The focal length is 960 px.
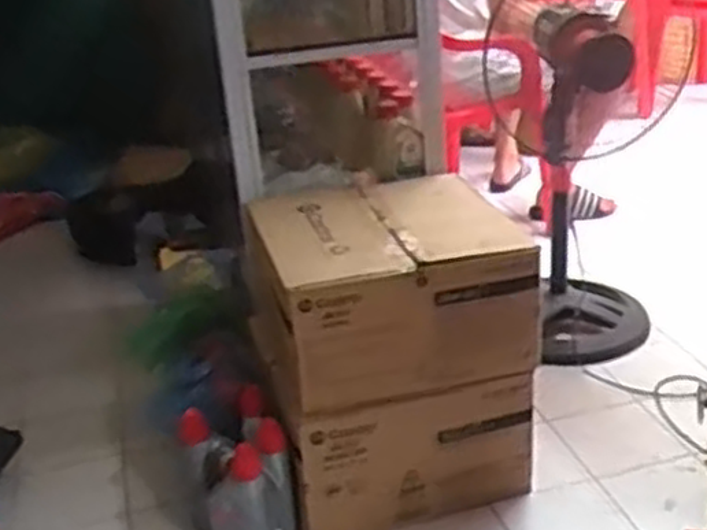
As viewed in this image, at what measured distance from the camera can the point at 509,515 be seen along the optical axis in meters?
1.67

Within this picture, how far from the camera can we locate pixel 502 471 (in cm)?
169.3

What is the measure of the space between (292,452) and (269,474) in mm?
55

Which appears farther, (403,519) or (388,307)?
(403,519)

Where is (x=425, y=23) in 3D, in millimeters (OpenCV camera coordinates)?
(139, -463, 1860)

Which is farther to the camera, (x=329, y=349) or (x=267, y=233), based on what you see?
(x=267, y=233)

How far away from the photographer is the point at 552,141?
218.8cm

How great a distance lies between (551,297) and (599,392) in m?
0.36

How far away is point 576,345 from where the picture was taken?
2.21 m

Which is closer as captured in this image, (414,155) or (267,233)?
(267,233)

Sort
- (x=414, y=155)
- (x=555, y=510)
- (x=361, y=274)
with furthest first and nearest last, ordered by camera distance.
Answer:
(x=414, y=155), (x=555, y=510), (x=361, y=274)

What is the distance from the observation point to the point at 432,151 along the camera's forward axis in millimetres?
1941

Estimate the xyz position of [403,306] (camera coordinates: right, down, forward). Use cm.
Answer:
(7.9, 6.5, 152.0)

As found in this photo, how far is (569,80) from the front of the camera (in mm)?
2090

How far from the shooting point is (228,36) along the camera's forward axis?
1.83 meters

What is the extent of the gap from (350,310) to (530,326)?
31.7cm

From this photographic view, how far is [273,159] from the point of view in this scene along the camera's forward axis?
7.005ft

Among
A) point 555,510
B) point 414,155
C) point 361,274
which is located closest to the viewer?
point 361,274

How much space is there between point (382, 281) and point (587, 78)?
0.87m

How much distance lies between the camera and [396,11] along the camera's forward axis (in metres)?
1.90

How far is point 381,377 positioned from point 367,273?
0.18 m

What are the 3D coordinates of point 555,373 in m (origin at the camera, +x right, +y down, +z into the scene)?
(0.446, 0.239, 2.105)

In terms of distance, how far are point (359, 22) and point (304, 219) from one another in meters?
0.41
